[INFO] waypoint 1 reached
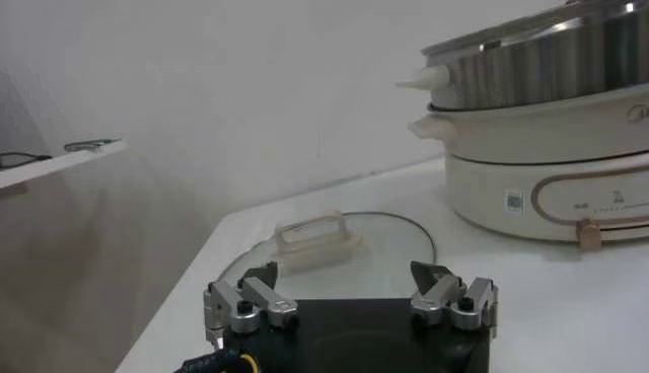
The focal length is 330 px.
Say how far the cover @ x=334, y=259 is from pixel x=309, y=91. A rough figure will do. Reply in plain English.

They're about 393 millimeters apart.

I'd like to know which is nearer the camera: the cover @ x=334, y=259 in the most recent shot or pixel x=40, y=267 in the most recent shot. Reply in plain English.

The cover @ x=334, y=259 in the most recent shot is closest.

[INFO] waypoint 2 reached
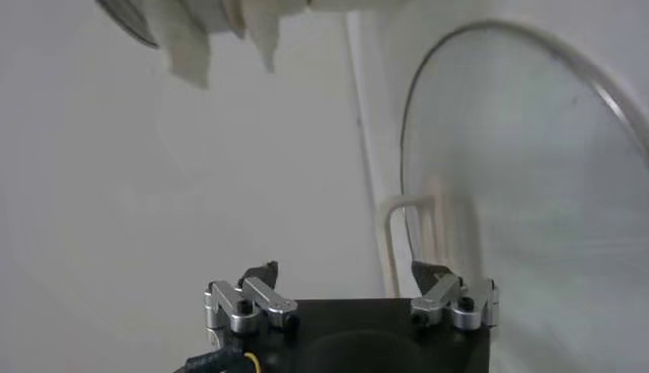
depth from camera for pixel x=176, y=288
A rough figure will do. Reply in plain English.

Pixel x=176, y=288 sits about 572 millimeters away.

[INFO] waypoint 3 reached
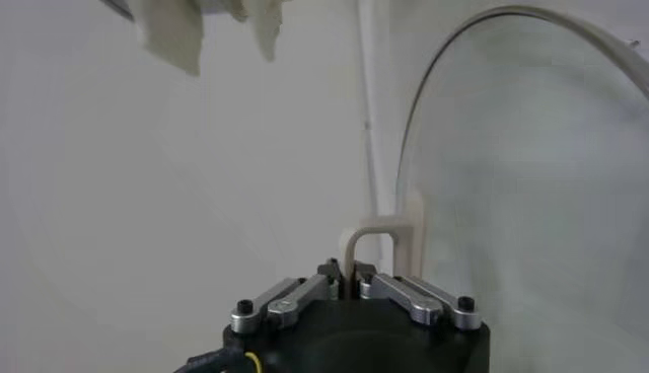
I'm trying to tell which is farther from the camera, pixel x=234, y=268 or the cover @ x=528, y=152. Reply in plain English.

Pixel x=234, y=268 is the more distant one.

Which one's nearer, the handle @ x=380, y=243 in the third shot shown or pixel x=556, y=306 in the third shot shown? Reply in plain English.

Pixel x=556, y=306 in the third shot shown is nearer.

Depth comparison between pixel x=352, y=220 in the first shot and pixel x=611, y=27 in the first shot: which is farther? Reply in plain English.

Looks like pixel x=352, y=220 in the first shot.

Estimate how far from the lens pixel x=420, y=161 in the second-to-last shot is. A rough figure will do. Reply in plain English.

It's roughly 327 millimeters from the lens.

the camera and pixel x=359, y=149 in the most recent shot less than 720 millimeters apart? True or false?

True.

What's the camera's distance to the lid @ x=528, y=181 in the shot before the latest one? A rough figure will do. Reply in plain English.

Depth: 178 millimeters.

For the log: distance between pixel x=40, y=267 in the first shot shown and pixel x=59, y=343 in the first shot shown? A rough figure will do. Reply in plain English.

Roughly 231 millimeters in a straight line.

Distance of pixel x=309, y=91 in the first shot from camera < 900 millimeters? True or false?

True.

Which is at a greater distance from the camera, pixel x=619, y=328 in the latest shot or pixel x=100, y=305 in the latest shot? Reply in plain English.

Pixel x=100, y=305 in the latest shot is the more distant one.

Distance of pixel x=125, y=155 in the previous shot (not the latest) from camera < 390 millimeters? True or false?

False.

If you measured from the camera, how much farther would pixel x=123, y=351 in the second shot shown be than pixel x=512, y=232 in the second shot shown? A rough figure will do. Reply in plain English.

Looks like 378 millimeters.

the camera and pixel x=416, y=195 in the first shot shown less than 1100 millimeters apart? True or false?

True.

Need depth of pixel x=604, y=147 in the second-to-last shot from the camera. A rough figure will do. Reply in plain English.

Pixel x=604, y=147 in the second-to-last shot sits about 131 millimeters away.

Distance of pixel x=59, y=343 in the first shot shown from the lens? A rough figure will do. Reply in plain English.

The camera is 883 millimeters from pixel x=59, y=343 in the first shot shown.

